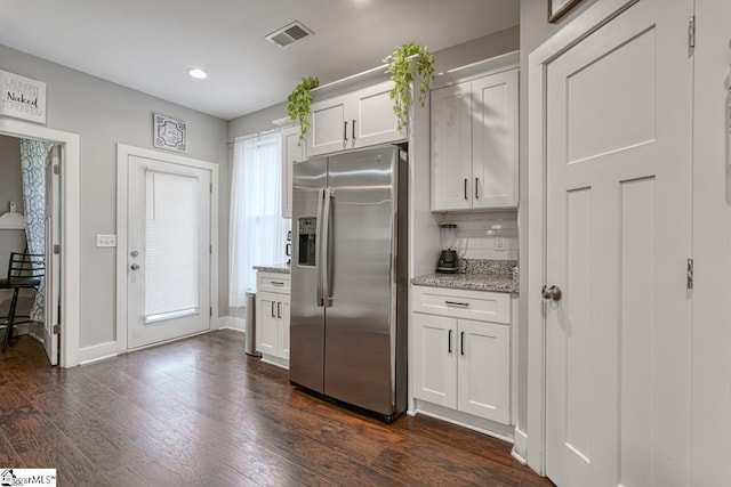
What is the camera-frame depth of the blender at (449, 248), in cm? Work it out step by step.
Edge pixels: (451, 223), (447, 273)
Physical size across the view: about 40.1 cm
Size in the image = sqrt((451 - 447)^2 + (273 - 223)^2) = 50 px
Focal length: about 350 px
Depth = focal length * physical size / size in the image = 350 * 40.1 / 50 = 280.7 cm
